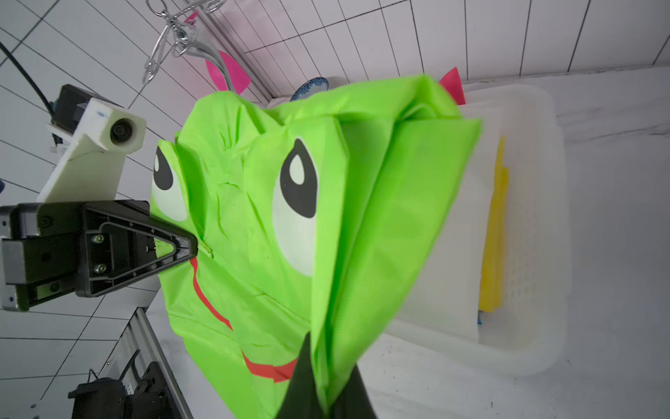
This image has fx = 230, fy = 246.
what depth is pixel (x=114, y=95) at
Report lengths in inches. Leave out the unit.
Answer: 20.9
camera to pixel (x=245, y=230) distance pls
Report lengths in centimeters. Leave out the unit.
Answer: 15.2
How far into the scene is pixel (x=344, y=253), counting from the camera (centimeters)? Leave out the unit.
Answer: 7.7
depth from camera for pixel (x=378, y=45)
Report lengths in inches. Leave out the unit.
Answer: 18.8
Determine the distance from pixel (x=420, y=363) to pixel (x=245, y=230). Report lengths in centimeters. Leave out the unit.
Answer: 26.6
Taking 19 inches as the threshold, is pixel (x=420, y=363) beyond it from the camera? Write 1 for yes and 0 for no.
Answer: 0
